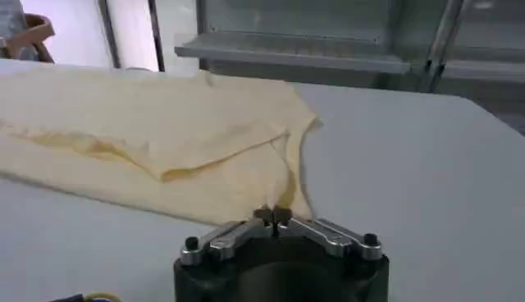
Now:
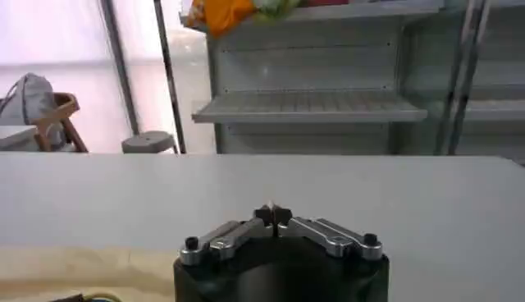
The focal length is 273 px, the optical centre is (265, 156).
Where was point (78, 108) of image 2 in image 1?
[53, 34]
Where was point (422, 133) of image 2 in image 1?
[404, 88]
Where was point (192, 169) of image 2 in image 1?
[167, 83]
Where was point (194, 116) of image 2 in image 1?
[177, 48]
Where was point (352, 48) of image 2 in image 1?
out of view
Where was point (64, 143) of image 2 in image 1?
hidden
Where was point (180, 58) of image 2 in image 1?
out of view
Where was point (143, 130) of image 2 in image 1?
[125, 66]
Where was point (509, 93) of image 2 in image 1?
[493, 57]
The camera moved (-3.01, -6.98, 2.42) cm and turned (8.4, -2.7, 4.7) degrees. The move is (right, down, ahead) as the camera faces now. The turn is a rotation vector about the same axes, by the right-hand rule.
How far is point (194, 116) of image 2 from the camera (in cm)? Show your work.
Match in image 1: (177, 48)
Lens distortion: small
With the camera's turn undone = (177, 48) rotated by (-8.4, 2.7, -4.7) degrees = (188, 100)
Parallax in y = 100 − 116 = -16 px
Pixels from centre = 100 − 156 = -56 px
Depth = (focal length × move down − pixels from centre × move ahead) ÷ parallax = (273 × (-6.98) − (-56) × 2.42) ÷ (-16) = (-1905.54 − (-135.52)) ÷ (-16) = -1770.02 ÷ (-16) = 110.6 cm
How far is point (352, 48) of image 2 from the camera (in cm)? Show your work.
Match in image 1: out of view, so can't triangulate
Depth ≈ 124.1 cm
